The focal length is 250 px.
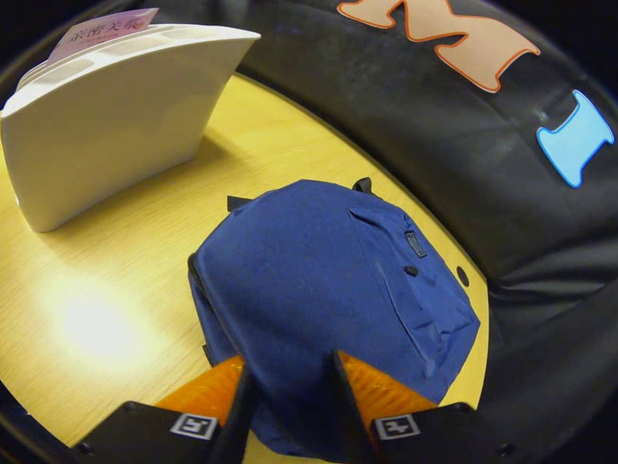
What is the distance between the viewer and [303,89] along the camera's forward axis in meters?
0.541

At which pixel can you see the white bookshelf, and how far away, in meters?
(113, 126), 0.123 meters

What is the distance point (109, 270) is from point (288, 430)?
183 millimetres

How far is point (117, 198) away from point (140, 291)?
0.109m

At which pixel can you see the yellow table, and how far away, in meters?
(97, 303), 0.121 meters

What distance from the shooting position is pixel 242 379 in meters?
0.097

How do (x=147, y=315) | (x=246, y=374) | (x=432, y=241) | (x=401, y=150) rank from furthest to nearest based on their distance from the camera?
(x=401, y=150) > (x=432, y=241) > (x=147, y=315) > (x=246, y=374)

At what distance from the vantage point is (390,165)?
552mm

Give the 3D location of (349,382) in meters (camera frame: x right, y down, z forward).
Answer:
(0.021, 0.081, 0.096)

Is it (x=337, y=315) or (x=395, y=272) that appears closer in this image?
(x=337, y=315)

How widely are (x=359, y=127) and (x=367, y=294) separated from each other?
0.486 meters

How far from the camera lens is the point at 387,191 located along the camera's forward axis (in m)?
0.471

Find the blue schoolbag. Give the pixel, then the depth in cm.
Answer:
(335, 280), 19.1 cm

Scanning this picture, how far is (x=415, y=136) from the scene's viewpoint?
0.469 m

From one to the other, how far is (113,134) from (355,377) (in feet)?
0.809

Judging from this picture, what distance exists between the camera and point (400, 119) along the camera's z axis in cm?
46.6

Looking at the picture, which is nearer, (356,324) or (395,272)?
(356,324)

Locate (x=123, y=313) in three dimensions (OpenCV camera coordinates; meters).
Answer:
(-0.132, 0.062, 0.129)

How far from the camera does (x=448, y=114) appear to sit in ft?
1.294

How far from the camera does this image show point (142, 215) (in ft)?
0.604
